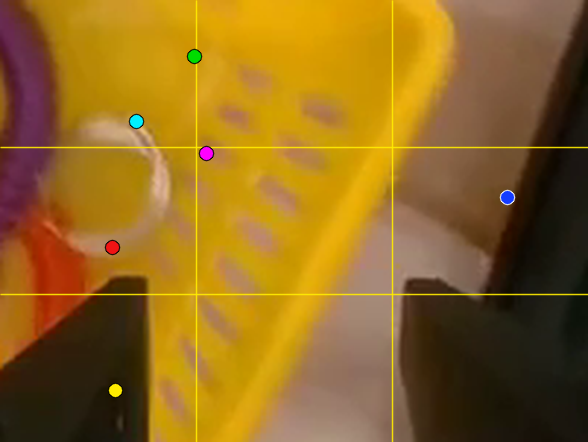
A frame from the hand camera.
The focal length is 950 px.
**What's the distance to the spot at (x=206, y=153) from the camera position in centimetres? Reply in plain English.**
Its depth is about 17.6 centimeters.

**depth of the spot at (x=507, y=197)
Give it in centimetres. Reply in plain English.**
I'd say 20.8 centimeters.

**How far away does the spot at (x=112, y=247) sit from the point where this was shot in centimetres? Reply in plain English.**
17.4 centimeters from the camera.

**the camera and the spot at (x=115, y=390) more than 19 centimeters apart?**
no

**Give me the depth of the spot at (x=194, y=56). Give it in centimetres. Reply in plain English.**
The camera is 17.3 centimeters from the spot at (x=194, y=56).

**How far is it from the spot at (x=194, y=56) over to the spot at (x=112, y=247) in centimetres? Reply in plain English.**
Straight line: 3.8 centimeters.

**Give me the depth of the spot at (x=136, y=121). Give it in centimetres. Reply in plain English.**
Depth: 17.2 centimeters.

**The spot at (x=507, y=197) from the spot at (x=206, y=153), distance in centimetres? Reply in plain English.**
Somewhere around 7.0 centimeters.

